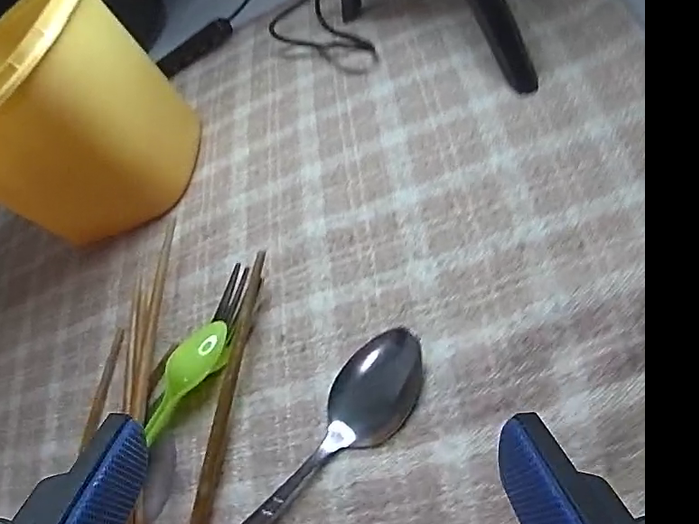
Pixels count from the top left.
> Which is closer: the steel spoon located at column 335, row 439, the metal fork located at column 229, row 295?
the steel spoon
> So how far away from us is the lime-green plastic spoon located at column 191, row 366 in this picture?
0.250 metres
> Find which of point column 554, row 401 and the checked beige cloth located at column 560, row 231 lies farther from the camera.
the checked beige cloth located at column 560, row 231
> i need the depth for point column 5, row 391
0.344 metres
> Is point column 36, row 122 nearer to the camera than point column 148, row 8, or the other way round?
point column 36, row 122
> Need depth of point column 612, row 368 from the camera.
0.176 metres
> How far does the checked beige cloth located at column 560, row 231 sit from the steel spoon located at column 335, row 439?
0.123 metres
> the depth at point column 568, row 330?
0.191 metres
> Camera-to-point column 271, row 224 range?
0.291 metres
